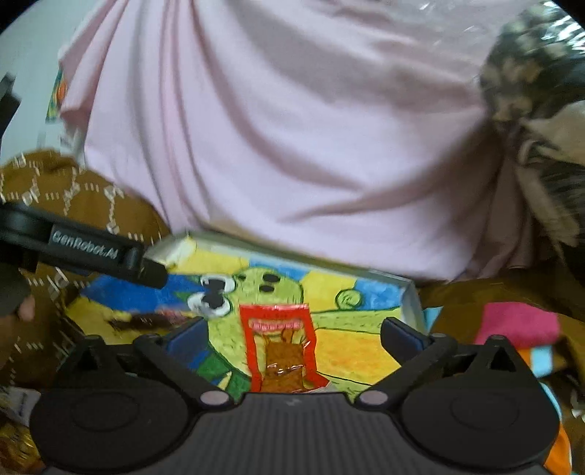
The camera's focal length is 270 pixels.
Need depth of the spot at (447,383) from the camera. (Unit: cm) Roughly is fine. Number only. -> 6
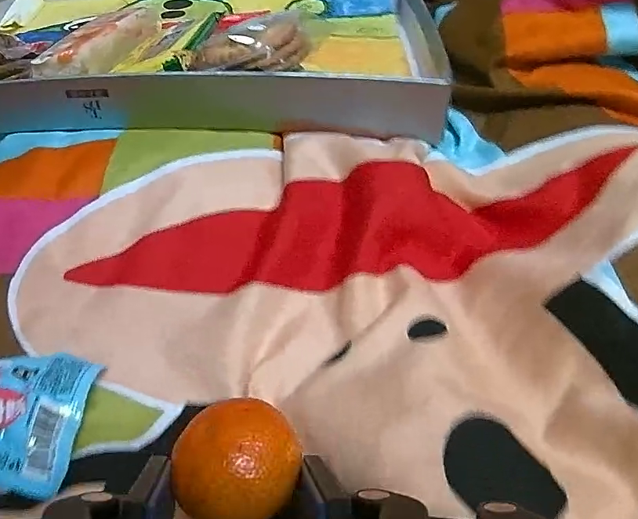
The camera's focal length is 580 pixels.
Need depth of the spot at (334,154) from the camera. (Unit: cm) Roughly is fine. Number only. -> 27
